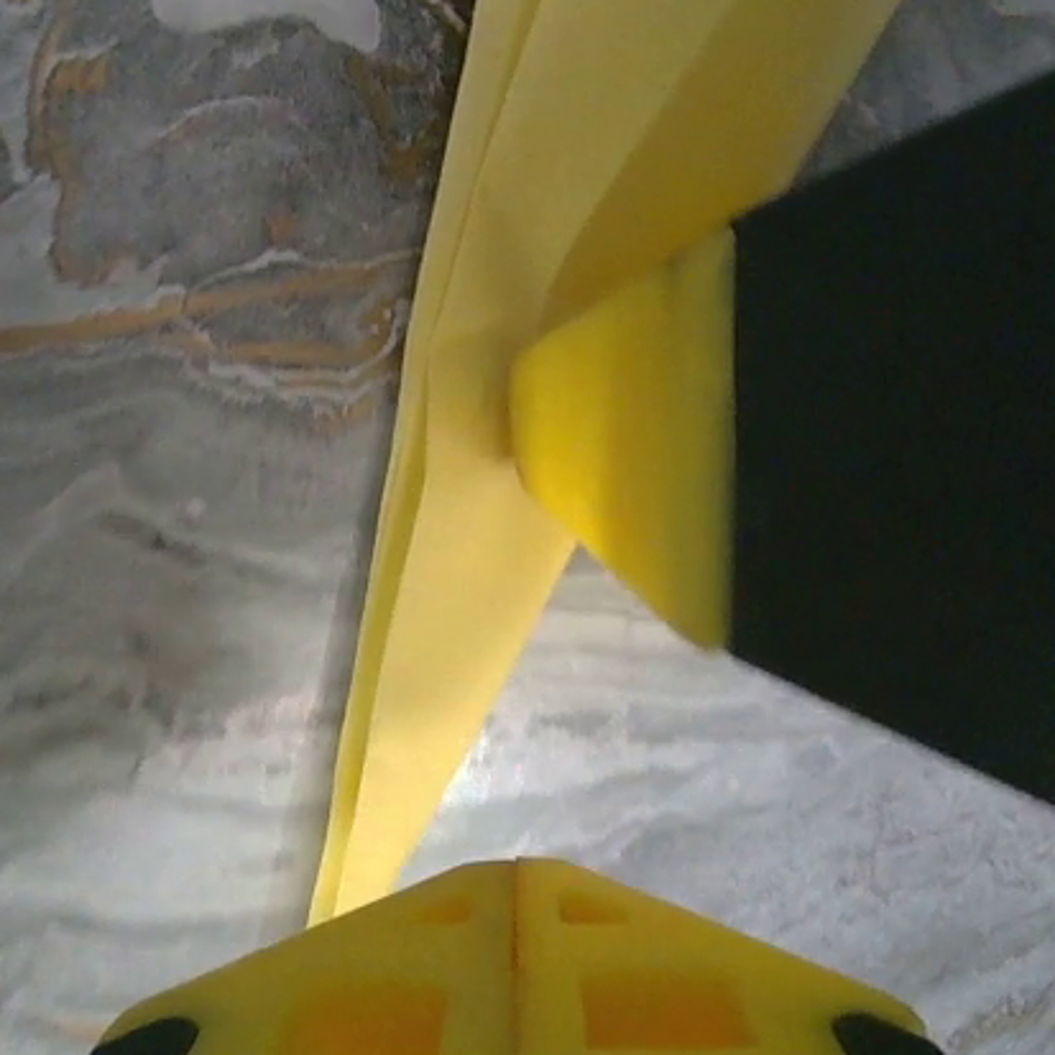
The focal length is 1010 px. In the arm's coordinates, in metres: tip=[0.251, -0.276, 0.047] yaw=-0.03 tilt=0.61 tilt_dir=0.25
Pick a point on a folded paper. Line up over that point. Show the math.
Folded paper: at (458, 568)
Where the gripper would land: (362, 776)
Offset right in the picture: about 0.013 m
Offset up in the picture: about 0.023 m
Picture right, in the arm's axes = (cos(yaw), sin(yaw)) = (cos(-0.03), sin(-0.03)) = (1.000, -0.030)
Picture up, in the arm's axes = (-sin(yaw), cos(yaw)) = (0.030, 1.000)
Move = offset right * picture right + offset up * picture up = 0.013 * (1.000, -0.030) + 0.023 * (0.030, 1.000) = (0.014, 0.023) m
Target = tip + move = (0.251, -0.276) + (0.014, 0.023) = (0.265, -0.253) m
Length of the move = sqrt(0.014^2 + 0.023^2) = 0.027 m
Lined up before moving (within 0.02 m)? 0.027 >= 0.02, so no
